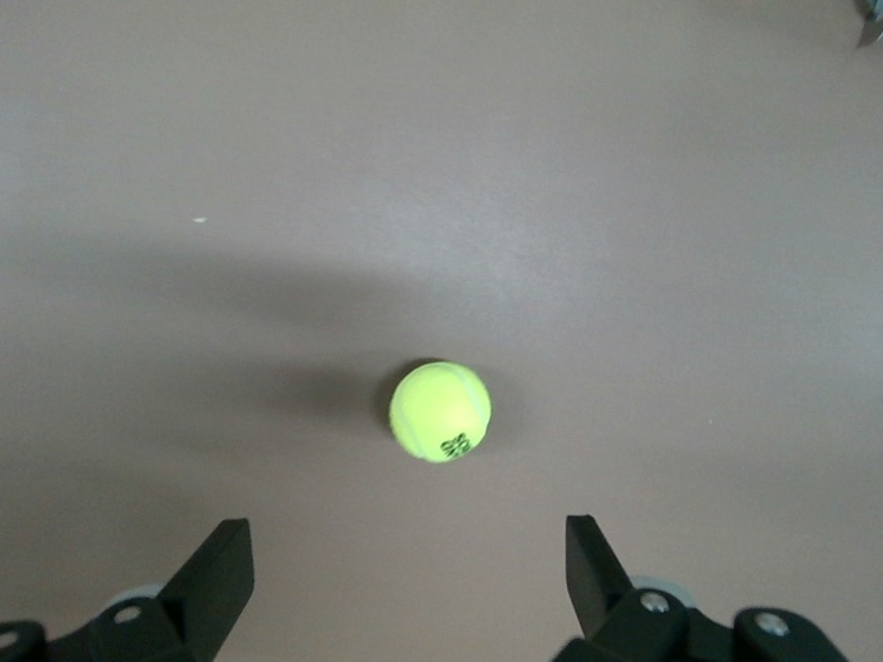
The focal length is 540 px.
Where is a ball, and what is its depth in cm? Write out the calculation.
Position in the image: (442, 411)
Edges: (423, 460), (456, 363)
Size in pixels = √((456 − 423)² + (460 − 363)²) = 102 px
Actual size ≈ 6.9 cm
Distance from the camera = focal length × actual size ÷ size in pixels = 540 × 6.9 ÷ 102 = 36.5 cm
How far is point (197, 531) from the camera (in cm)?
39.3
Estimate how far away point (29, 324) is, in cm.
36.2
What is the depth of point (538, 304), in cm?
40.0
